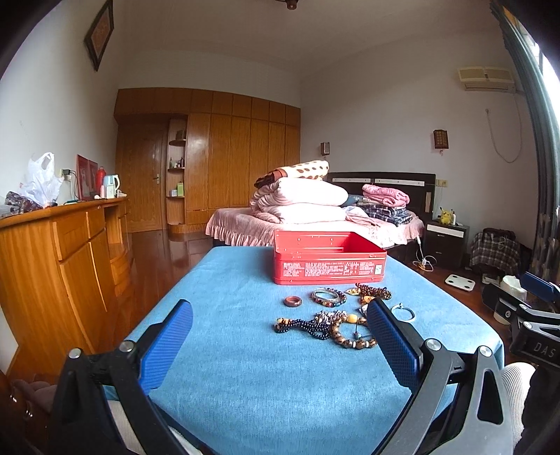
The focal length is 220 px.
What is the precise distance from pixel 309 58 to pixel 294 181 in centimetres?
343.7

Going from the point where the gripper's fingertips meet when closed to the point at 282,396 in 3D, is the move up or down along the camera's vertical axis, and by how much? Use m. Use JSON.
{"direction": "down", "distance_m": 0.121}

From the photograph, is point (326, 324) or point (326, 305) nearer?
point (326, 324)

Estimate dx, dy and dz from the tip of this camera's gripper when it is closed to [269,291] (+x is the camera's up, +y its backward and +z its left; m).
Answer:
(-0.066, -0.270, 0.019)

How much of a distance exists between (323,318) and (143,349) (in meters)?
0.275

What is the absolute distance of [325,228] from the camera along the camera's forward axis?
55.89 inches

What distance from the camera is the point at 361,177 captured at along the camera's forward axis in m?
3.025

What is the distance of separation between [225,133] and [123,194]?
2.088 m

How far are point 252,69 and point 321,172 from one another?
131.76 inches

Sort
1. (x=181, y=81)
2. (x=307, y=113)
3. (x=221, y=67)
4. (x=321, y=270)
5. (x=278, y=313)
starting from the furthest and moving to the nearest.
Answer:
(x=307, y=113) → (x=221, y=67) → (x=181, y=81) → (x=321, y=270) → (x=278, y=313)

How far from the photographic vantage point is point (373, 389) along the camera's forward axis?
17.1 centimetres

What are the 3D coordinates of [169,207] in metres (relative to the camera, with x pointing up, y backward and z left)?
(0.540, -3.370, 1.909)

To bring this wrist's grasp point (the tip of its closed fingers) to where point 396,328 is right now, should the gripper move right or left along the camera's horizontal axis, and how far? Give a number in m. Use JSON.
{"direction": "right", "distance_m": 0.051}

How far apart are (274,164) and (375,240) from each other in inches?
114.23

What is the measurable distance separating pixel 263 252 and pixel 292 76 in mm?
4691

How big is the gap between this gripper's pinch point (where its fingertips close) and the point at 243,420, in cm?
13.3

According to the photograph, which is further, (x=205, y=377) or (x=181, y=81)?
(x=181, y=81)

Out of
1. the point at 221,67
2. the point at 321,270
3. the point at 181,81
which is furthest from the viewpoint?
the point at 221,67

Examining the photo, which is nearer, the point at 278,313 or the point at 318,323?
the point at 318,323

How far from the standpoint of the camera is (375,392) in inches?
6.50

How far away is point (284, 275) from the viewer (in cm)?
42.7

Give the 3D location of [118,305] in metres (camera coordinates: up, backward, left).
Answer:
(-0.450, -1.104, 1.093)

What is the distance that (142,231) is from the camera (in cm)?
339.8

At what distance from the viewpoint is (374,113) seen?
103.32 inches

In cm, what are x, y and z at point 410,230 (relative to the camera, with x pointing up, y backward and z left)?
(8.7, -195.0, -135.8)

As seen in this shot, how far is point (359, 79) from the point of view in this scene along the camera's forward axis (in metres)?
2.671

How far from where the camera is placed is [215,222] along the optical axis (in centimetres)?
240.4
